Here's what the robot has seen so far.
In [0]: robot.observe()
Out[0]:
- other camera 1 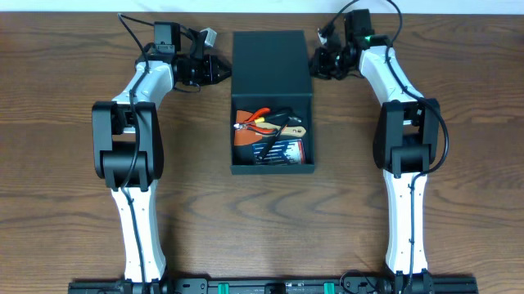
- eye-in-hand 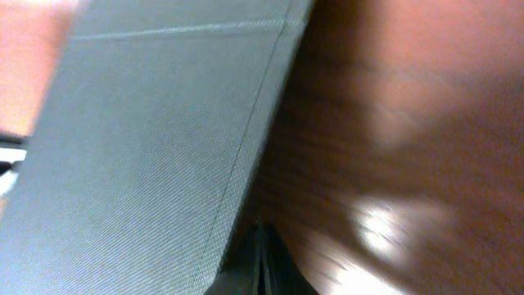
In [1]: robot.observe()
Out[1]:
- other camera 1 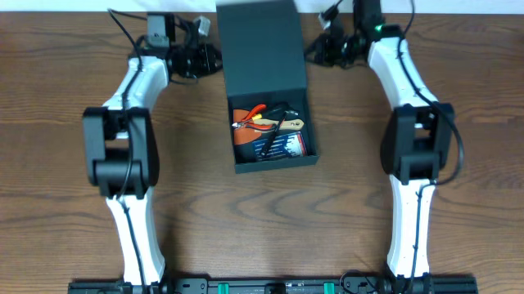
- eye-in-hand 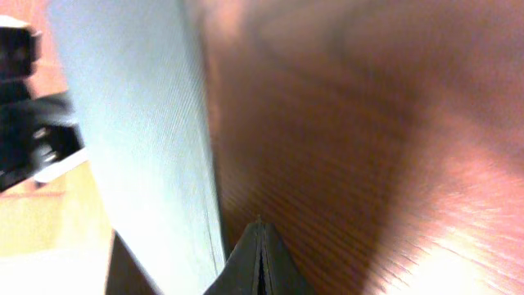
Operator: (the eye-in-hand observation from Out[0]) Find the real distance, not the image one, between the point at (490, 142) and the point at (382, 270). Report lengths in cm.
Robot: 4.9 centimeters
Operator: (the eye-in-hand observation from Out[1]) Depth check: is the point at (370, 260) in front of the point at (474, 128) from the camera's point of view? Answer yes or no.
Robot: No
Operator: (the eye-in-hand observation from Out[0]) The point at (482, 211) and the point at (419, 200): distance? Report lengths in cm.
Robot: 1.4 centimeters
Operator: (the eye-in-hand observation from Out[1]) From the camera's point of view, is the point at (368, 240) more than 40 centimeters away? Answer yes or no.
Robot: No
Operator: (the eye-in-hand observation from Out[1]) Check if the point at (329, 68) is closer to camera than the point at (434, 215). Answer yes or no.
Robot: No
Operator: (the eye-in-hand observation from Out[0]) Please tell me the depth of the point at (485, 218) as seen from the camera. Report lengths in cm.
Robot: 6.8 centimeters
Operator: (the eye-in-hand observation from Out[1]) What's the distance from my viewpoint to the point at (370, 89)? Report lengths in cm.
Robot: 16.8 centimeters
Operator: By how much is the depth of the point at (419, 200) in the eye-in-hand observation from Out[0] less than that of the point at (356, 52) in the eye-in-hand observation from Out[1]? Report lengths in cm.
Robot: 9.8 centimeters
